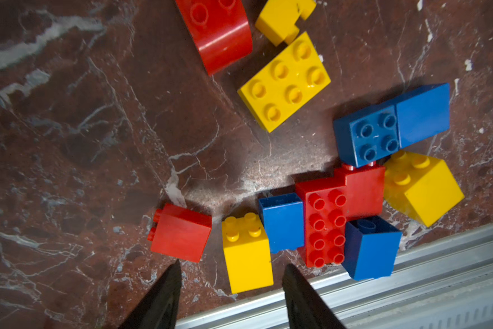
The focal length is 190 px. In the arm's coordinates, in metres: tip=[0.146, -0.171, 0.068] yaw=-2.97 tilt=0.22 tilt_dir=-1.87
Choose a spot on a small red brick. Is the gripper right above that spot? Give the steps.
Small red brick: pixel (180, 233)
Going straight down, the gripper lands at: (222, 211)
Offset right in the picture ≈ -0.032 m
Offset up in the picture ≈ -0.007 m
Picture right, in the arm's axes = (cos(yaw), sin(yaw)) = (cos(-2.97), sin(-2.97)) = (-0.985, -0.171)
Picture up, in the arm's axes = (-sin(yaw), cos(yaw)) = (0.171, -0.985)
Move = offset right × picture right + offset up × picture up = -0.032 × (-0.985, -0.171) + (-0.007) × (0.171, -0.985) = (0.030, 0.012) m
New position = tip + move = (0.146, -0.171) + (0.030, 0.012) = (0.176, -0.159) m
Distance to move = √(0.030² + 0.012²) = 0.032 m
Lined up (within 0.02 m)? 0.032 ≥ 0.02, so no
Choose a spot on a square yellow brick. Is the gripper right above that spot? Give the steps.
Square yellow brick: pixel (246, 253)
Going straight down, the gripper lands at: (222, 211)
Offset right in the picture ≈ 0.015 m
Offset up in the picture ≈ -0.014 m
Picture right, in the arm's axes = (cos(yaw), sin(yaw)) = (cos(-2.97), sin(-2.97)) = (-0.985, -0.171)
Picture up, in the arm's axes = (-sin(yaw), cos(yaw)) = (0.171, -0.985)
Move = offset right × picture right + offset up × picture up = 0.015 × (-0.985, -0.171) + (-0.014) × (0.171, -0.985) = (-0.017, 0.011) m
New position = tip + move = (0.146, -0.171) + (-0.017, 0.011) = (0.129, -0.160) m
Distance to move = √((-0.017)² + 0.011²) = 0.02025 m
Lined up (within 0.02 m)? 0.02025 ≥ 0.02, so no
